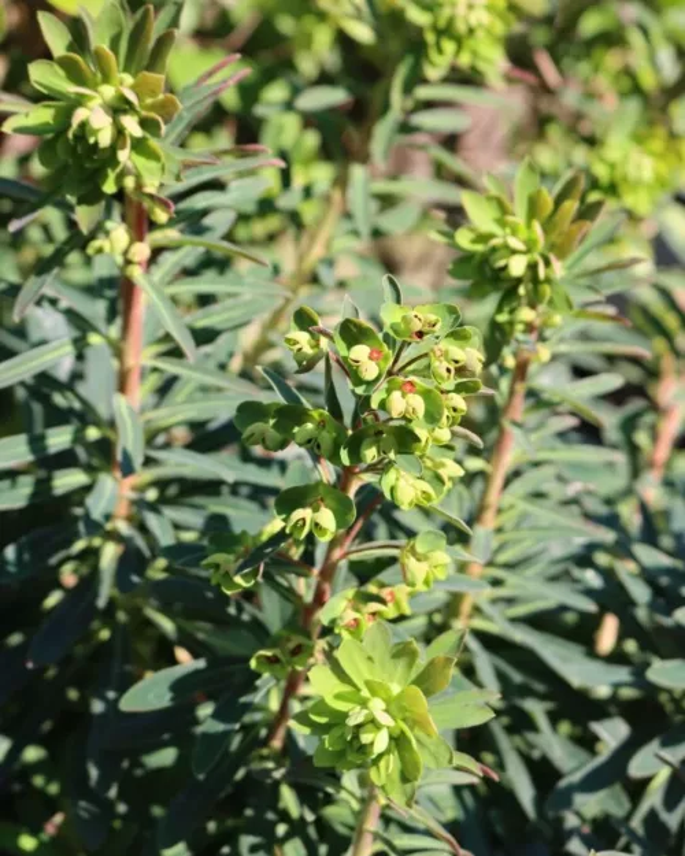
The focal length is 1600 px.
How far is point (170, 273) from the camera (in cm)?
63.3
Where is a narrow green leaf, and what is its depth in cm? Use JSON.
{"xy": [177, 685], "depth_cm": 58.7}
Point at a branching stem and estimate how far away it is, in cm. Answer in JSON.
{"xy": [132, 338], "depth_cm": 61.8}
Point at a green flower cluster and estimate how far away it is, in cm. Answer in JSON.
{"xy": [384, 404], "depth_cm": 48.5}
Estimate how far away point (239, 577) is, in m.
0.523
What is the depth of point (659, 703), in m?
0.694
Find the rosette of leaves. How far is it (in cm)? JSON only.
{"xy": [382, 712], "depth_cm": 50.4}
